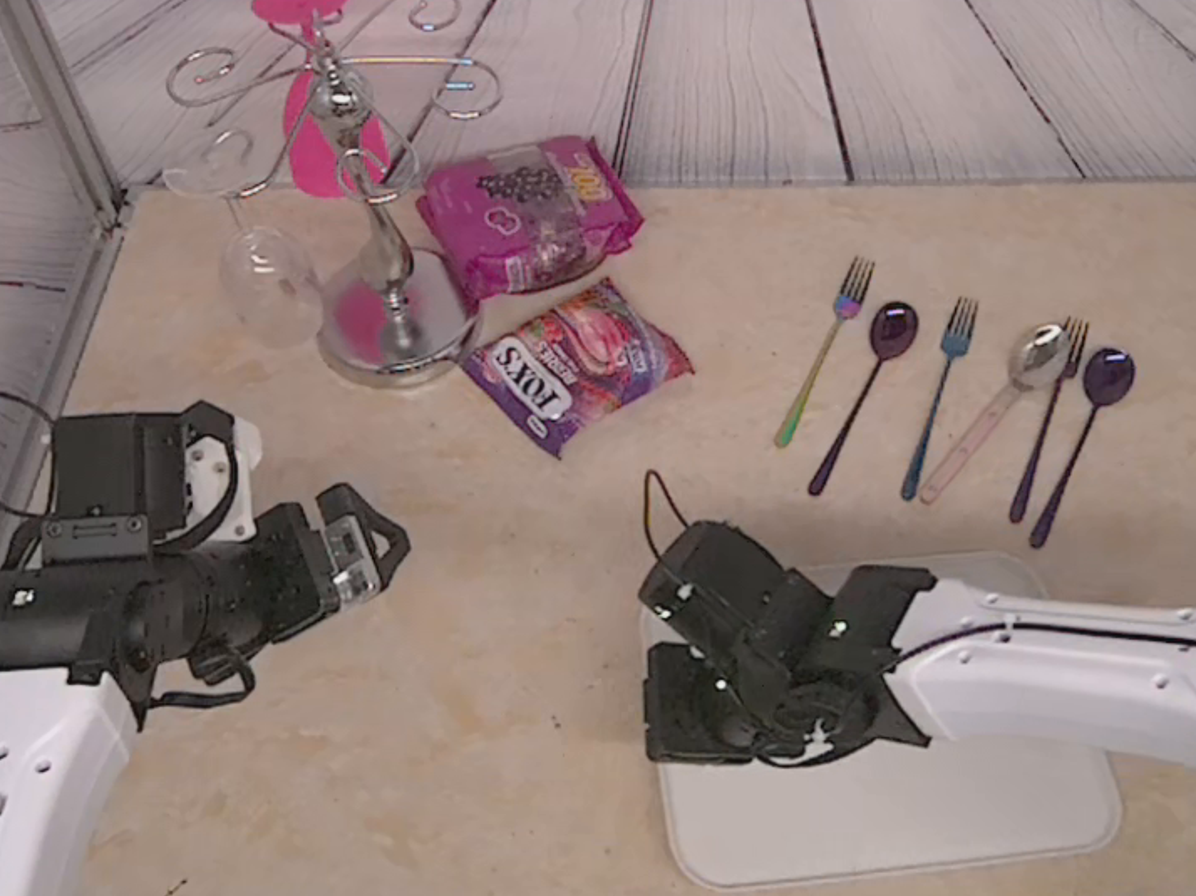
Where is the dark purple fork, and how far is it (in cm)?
(1074, 332), 111.0 cm
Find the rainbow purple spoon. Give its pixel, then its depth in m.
(891, 334), 1.109 m
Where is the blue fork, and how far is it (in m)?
(960, 324), 1.126 m
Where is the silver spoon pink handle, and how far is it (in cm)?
(1037, 359), 108.3 cm
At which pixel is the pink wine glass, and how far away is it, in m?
(332, 144), 0.972 m
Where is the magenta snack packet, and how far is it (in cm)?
(543, 211), 113.3 cm
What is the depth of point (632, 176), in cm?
126.6
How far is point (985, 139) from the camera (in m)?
1.236
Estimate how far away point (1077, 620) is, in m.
0.556
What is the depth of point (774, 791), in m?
0.856
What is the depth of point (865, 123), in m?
1.219
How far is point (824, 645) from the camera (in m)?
0.634
